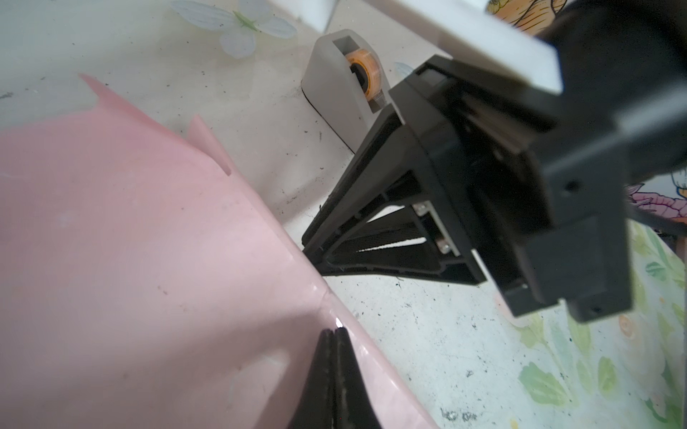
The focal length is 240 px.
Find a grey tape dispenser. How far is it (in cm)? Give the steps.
Location: (335, 96)
Endpoints: (317, 111), (379, 59)
Span in pixels = √((379 − 317)² + (111 − 59)²) = 81 px
True span ≈ 7.0 cm
Distance = focal length × true span ÷ span in pixels = 240 × 7.0 ÷ 81 = 20.7 cm
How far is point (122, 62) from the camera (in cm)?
19.7
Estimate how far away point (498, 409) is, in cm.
19.2
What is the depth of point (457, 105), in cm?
8.2
